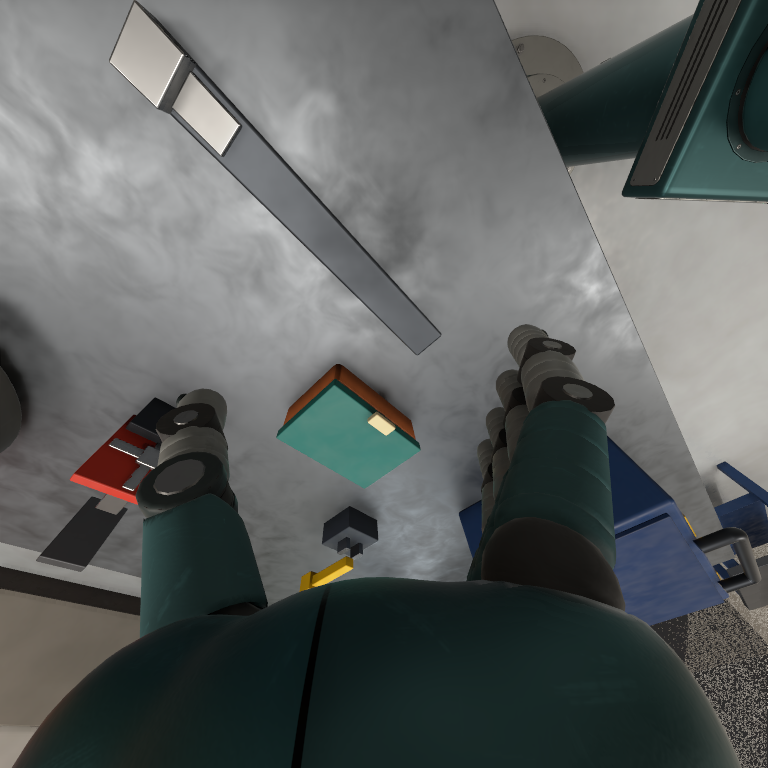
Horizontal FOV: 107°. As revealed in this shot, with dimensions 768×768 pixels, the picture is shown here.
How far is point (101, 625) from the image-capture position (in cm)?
231.3

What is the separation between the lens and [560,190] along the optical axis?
336 mm

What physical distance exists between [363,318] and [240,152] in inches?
8.49

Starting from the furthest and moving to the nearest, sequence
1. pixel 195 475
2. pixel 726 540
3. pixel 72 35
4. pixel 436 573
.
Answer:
pixel 436 573 > pixel 726 540 > pixel 72 35 > pixel 195 475

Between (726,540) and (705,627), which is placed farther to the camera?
(705,627)

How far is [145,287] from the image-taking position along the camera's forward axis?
357 mm

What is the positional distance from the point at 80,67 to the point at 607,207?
1504 millimetres

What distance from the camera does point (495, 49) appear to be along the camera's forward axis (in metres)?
0.27

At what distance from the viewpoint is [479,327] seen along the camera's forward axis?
42.5cm

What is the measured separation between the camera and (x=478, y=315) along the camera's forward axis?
41.4cm

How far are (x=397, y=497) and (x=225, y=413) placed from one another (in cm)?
56.9

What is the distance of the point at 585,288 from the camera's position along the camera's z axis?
15.92 inches

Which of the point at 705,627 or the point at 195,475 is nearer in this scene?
the point at 195,475

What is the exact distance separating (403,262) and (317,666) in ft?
1.27

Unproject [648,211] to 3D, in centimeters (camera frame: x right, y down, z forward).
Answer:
(106.3, -69.3, 114.5)

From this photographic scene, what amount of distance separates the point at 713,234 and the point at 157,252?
6.401 ft

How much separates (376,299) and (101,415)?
0.48m

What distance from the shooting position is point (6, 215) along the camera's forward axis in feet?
1.01

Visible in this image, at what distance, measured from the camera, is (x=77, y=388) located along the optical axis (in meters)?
0.43

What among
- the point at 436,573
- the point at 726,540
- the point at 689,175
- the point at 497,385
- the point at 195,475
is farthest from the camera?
the point at 436,573

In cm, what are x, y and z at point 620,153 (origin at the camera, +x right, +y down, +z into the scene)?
(45.4, -44.2, 54.7)

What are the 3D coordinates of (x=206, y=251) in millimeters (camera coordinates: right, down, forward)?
(-212, -158, 341)

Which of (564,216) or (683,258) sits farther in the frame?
(683,258)
